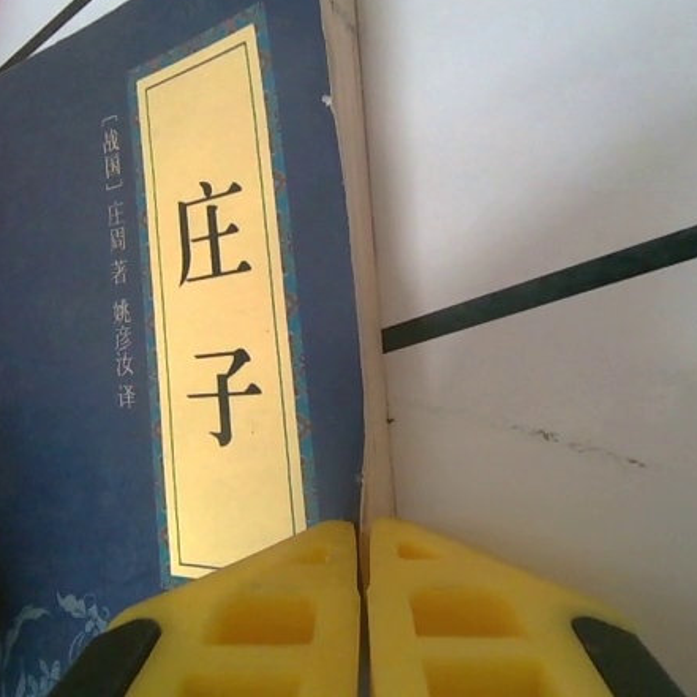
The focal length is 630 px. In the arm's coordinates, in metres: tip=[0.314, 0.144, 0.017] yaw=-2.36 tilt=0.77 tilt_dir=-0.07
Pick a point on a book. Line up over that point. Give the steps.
Book: pixel (149, 356)
Going straight down, the gripper lands at: (390, 542)
Offset right in the image ≈ -0.042 m
Offset up in the image ≈ 0.030 m
Image right, in the arm's axes = (cos(yaw), sin(yaw)) = (cos(-2.36), sin(-2.36)) = (-0.710, -0.704)
Image up, in the arm's axes = (-sin(yaw), cos(yaw)) = (0.704, -0.710)
Move = offset right × image right + offset up × image up = -0.042 × (-0.710, -0.704) + 0.030 × (0.704, -0.710) = (0.051, 0.008) m
New position = tip + move = (0.314, 0.144) + (0.051, 0.008) = (0.365, 0.152) m
Length of the move = √(0.051² + 0.008²) = 0.052 m
Lined up to begin with (within 0.02 m)? 0.052 ≥ 0.02, so no
